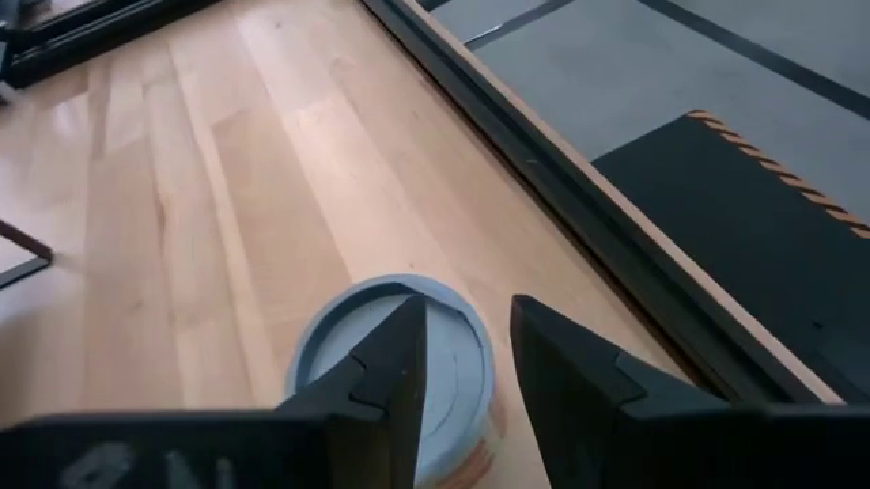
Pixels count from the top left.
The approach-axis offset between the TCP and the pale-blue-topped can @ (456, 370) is 13 mm.
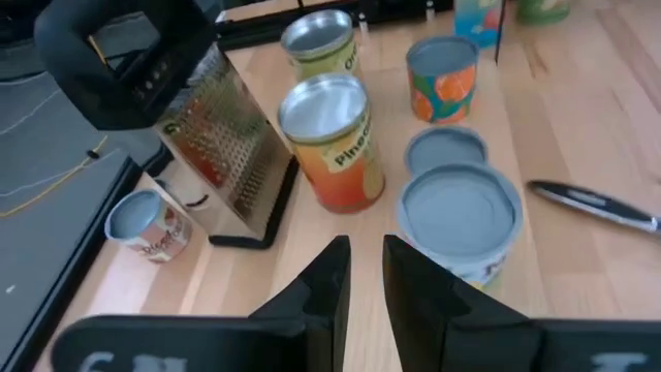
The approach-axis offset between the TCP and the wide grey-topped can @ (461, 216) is 72 mm.
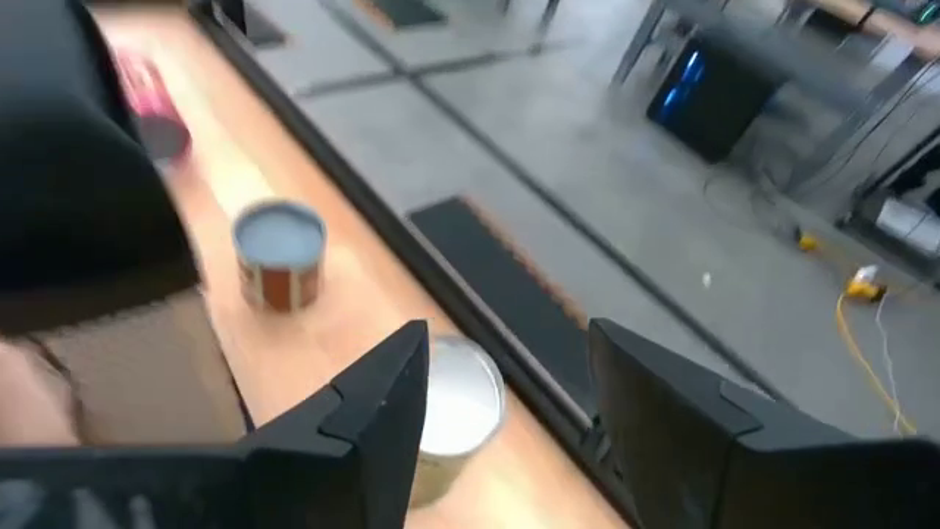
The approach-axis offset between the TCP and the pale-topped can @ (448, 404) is 111 mm.
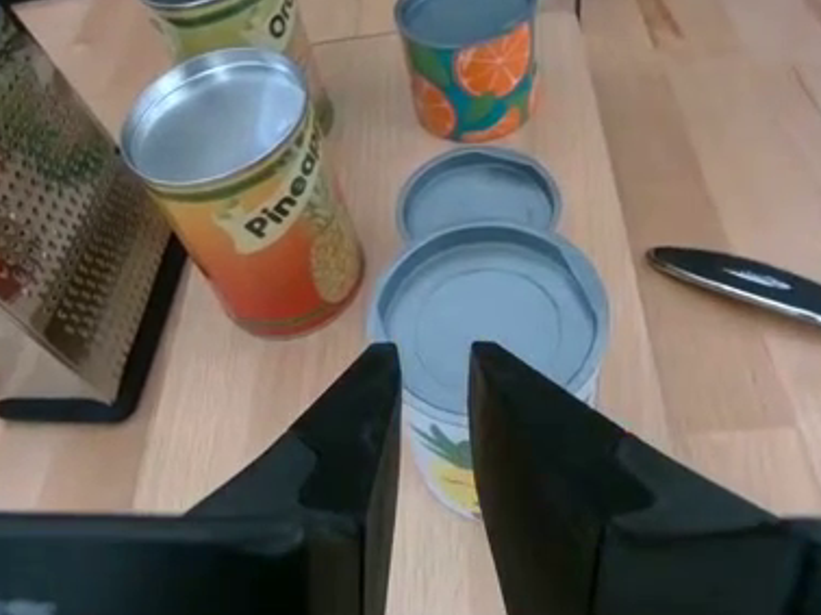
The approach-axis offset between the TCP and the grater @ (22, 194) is 185 mm.
